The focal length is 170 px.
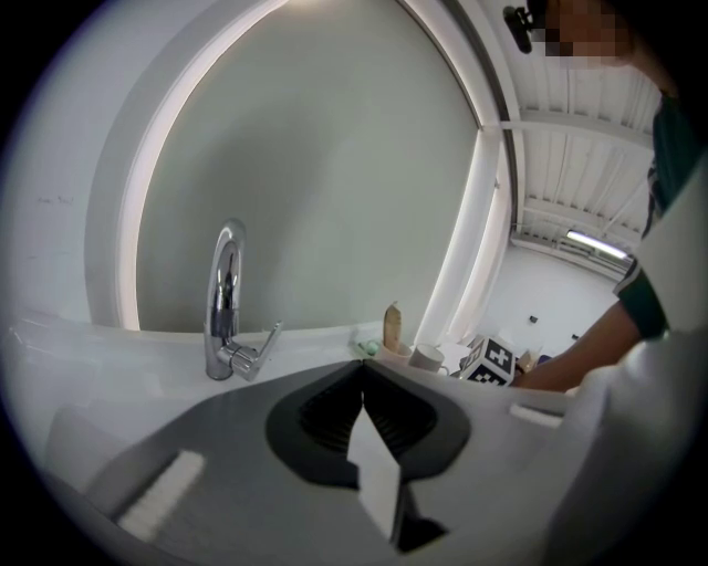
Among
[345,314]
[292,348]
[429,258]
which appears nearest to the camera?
[292,348]

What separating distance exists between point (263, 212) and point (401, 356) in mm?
477

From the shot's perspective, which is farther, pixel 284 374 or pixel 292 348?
pixel 292 348

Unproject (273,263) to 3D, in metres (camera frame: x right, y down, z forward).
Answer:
(-0.222, -0.049, 0.427)

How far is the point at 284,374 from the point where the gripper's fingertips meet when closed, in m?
0.258

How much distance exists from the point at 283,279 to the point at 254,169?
0.298 meters

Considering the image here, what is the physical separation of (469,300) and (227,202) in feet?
7.660

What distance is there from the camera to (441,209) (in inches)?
36.46

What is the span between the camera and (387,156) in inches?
21.51

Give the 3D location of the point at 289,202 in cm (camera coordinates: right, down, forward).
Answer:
(-17.4, -20.9, 40.0)

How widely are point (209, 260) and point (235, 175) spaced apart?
0.207 meters

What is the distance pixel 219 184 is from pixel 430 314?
4.532ft

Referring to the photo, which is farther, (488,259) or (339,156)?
(488,259)

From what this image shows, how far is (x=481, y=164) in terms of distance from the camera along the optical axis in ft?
3.298

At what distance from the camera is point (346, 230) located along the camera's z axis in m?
0.546

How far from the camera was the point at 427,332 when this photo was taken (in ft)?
4.017

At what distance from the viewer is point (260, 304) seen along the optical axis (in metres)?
0.434

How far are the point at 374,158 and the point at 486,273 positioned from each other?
1989 mm

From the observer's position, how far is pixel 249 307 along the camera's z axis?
1.362 ft

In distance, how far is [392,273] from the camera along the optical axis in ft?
2.580

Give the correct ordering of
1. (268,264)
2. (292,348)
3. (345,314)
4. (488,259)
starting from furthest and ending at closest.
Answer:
(488,259), (345,314), (268,264), (292,348)

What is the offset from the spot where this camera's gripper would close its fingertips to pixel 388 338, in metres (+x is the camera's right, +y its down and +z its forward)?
(0.074, 0.087, 0.282)

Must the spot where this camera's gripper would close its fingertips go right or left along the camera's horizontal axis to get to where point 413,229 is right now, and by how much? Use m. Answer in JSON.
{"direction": "right", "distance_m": 0.282}

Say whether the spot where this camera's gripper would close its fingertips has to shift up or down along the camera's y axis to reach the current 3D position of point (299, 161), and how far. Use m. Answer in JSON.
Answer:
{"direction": "up", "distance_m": 0.372}

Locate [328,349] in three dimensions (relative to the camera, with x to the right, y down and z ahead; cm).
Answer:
(-6.9, 17.4, 40.3)

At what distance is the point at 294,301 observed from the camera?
0.504m

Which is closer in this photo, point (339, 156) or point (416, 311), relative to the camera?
point (339, 156)
